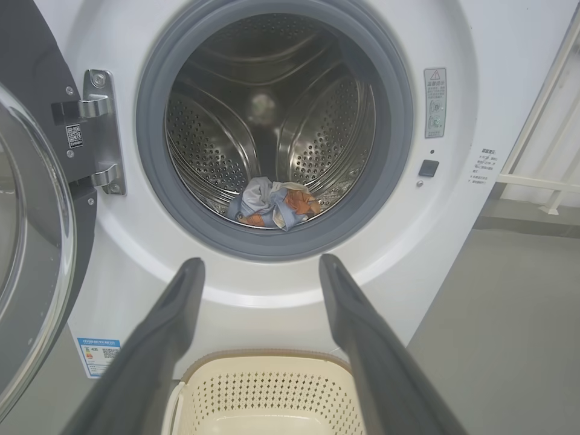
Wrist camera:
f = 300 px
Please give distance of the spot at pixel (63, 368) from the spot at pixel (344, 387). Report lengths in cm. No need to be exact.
50 cm
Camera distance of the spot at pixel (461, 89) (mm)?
328 mm
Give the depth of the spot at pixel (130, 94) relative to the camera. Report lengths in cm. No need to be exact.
28 cm
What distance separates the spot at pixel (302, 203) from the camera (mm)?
491 mm
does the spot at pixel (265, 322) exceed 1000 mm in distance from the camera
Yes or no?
no
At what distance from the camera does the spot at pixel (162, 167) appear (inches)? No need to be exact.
13 in
